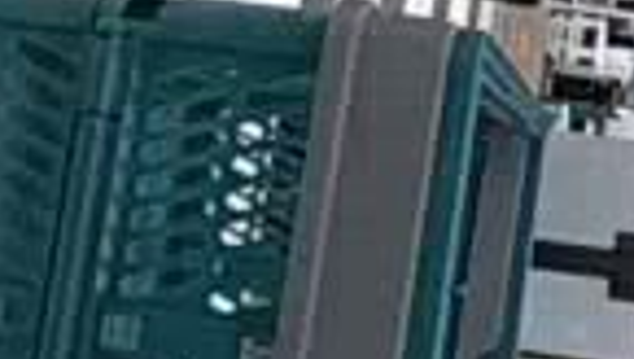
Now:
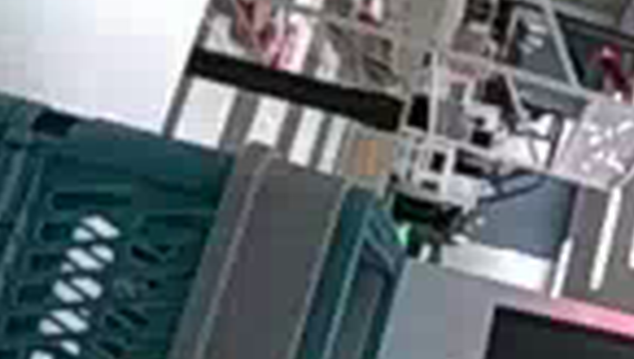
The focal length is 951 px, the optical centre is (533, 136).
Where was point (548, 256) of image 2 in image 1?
out of view
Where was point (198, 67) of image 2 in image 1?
out of view
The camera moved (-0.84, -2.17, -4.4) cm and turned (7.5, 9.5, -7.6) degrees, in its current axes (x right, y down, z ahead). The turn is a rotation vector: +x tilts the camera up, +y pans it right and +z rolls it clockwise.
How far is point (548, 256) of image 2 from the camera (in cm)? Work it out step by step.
Match in image 1: out of view, so can't triangulate
Estimated depth ≈ 703.7 cm
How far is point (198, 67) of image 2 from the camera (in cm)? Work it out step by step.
Match in image 1: out of view, so can't triangulate
Estimated depth ≈ 188.7 cm
